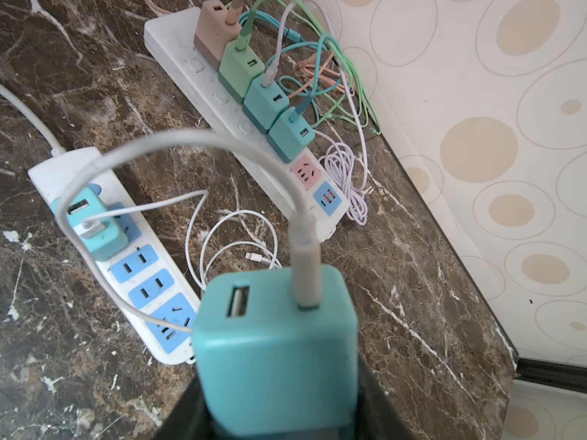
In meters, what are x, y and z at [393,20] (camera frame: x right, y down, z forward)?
(0.159, -0.299, 0.419)

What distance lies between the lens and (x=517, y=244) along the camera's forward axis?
46.2 centimetres

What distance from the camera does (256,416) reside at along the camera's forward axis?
66 millimetres

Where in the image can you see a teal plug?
[275, 350]

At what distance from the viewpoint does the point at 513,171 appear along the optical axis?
1.365 feet

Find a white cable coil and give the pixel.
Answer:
(235, 238)

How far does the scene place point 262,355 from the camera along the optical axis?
0.060 m

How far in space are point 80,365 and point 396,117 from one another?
0.546m

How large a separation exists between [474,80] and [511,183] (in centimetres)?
16.4

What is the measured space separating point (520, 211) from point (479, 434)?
0.335 meters

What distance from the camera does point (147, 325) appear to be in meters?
0.201

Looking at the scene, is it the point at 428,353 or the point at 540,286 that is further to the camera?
the point at 540,286

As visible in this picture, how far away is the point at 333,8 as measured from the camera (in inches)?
18.23

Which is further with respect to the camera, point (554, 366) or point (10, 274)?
point (554, 366)

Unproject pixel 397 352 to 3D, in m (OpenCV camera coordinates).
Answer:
(0.145, 0.174, 0.364)

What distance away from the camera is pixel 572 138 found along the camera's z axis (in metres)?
0.357

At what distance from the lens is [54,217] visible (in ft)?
0.687

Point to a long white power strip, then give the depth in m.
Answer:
(219,97), 0.286 m

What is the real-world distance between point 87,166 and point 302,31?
399mm
